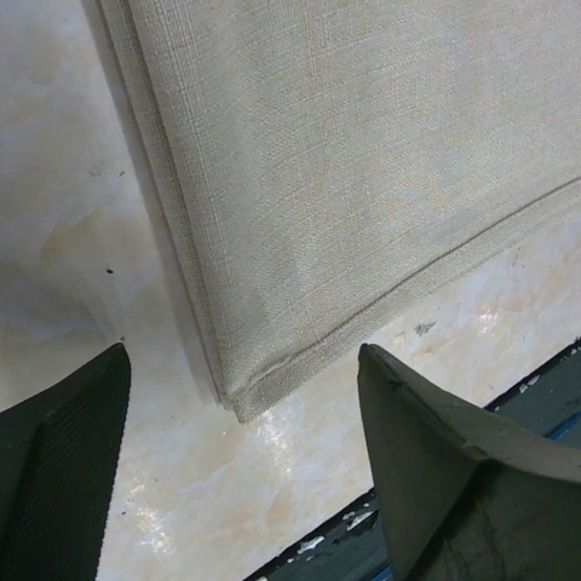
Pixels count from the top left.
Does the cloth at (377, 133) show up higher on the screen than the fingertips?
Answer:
yes
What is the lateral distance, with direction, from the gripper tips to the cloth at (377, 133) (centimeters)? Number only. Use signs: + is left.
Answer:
-4.4
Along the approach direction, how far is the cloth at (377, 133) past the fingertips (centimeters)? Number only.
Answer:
7.1
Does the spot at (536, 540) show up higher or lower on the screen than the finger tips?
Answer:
lower
